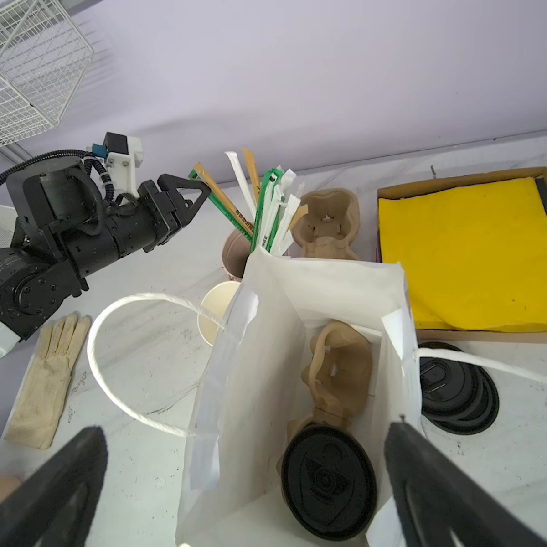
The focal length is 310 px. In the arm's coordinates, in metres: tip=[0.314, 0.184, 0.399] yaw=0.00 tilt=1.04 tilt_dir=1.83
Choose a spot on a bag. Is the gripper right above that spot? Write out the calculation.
Bag: pixel (330, 283)
Spot straight below the gripper: (342, 446)
Offset right in the image: about 0.019 m (measured in the arm's xy plane; from this camera angle, the point appears left of the landing spot)
Offset up in the image: about 0.121 m
Image right, in the arm's axes = (cos(yaw), sin(yaw)) = (cos(0.00), sin(0.00)) = (1.000, 0.000)
Image up, in the arm's axes = (-sin(yaw), cos(yaw)) = (0.000, 1.000)
Move = offset right * image right + offset up * image up = 0.019 * (1.000, 0.000) + 0.121 * (0.000, 1.000) = (0.019, 0.121) m
Target = tip + move = (0.314, 0.184) + (0.019, 0.121) = (0.333, 0.305) m
Length of the move = sqrt(0.019^2 + 0.121^2) = 0.122 m
Lined up (within 0.02 m)? 0.122 >= 0.02, so no
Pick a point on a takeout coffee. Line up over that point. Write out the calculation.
Takeout coffee: pixel (327, 482)
Spot straight below the gripper: (342, 446)
Offset right in the image: about -0.018 m
Offset up in the image: about -0.027 m
Image right, in the arm's axes = (cos(yaw), sin(yaw)) = (cos(0.00), sin(0.00)) = (1.000, 0.000)
Image up, in the arm's axes = (-sin(yaw), cos(yaw)) = (0.000, 1.000)
Move = offset right * image right + offset up * image up = -0.018 * (1.000, 0.000) + (-0.027) * (0.000, 1.000) = (-0.018, -0.027) m
Target = tip + move = (0.314, 0.184) + (-0.018, -0.027) = (0.296, 0.157) m
Length of the move = sqrt((-0.018)^2 + (-0.027)^2) = 0.032 m
Lined up already (within 0.02 m)? 0.032 >= 0.02, so no
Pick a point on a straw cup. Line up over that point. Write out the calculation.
Straw cup: pixel (234, 254)
Spot straight below the gripper: (342, 446)
Offset right in the image: about -0.129 m
Offset up in the image: about 0.252 m
Image right, in the arm's axes = (cos(yaw), sin(yaw)) = (cos(0.00), sin(0.00)) = (1.000, 0.000)
Image up, in the arm's axes = (-sin(yaw), cos(yaw)) = (0.000, 1.000)
Move = offset right * image right + offset up * image up = -0.129 * (1.000, 0.000) + 0.252 * (0.000, 1.000) = (-0.129, 0.252) m
Target = tip + move = (0.314, 0.184) + (-0.129, 0.252) = (0.185, 0.436) m
Length of the move = sqrt((-0.129)^2 + 0.252^2) = 0.283 m
Lined up already (within 0.02 m)? 0.283 >= 0.02, so no
